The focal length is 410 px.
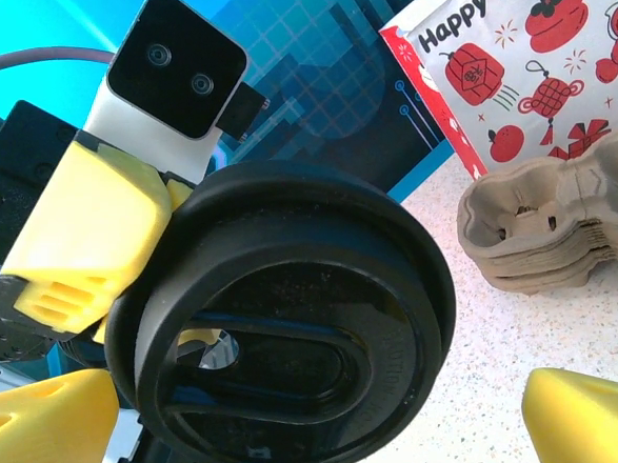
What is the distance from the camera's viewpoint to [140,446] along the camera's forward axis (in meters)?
0.41

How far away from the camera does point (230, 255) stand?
0.07 meters

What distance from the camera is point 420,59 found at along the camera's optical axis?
1.269 ft

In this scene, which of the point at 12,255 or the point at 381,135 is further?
the point at 381,135

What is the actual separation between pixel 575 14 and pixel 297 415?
1.467 feet

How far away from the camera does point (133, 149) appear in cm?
16.9

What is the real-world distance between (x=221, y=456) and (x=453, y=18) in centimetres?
39.9

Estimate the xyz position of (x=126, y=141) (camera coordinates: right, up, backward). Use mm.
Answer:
(-74, 36, -167)

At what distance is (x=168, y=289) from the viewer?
0.08 m

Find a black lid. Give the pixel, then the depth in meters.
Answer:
(291, 328), 0.082 meters

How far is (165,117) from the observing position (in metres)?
0.16

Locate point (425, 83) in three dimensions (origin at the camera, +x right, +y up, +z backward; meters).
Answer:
(0.122, 0.155, -0.430)

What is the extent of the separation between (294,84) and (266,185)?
2.087 feet

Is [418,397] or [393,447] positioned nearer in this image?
[418,397]

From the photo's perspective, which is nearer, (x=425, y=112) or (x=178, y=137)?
(x=178, y=137)

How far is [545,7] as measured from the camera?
372mm

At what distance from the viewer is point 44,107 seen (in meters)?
0.56

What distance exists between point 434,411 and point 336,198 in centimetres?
38.3
